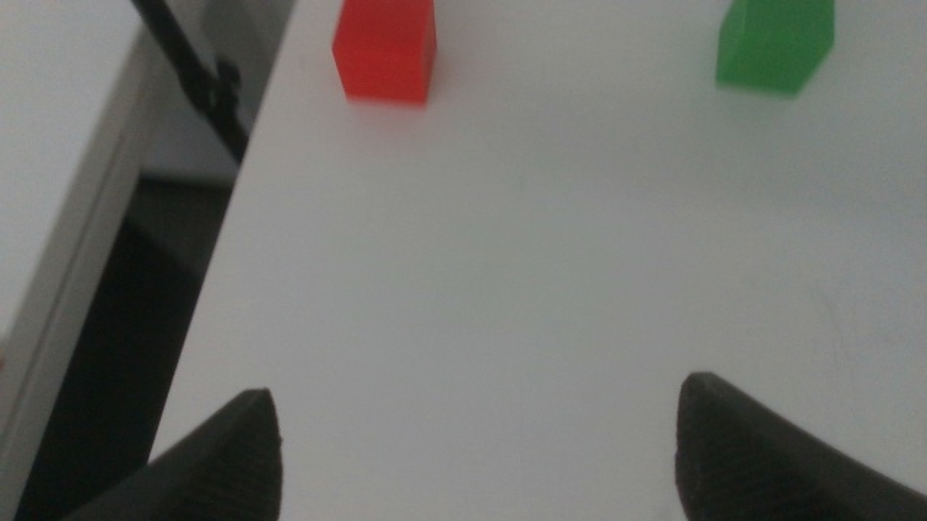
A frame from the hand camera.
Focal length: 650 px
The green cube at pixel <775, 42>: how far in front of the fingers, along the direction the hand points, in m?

0.302

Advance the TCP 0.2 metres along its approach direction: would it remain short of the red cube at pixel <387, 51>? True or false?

True

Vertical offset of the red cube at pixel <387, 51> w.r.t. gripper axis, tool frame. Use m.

0.050 up

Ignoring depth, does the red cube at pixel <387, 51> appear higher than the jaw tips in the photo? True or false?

True

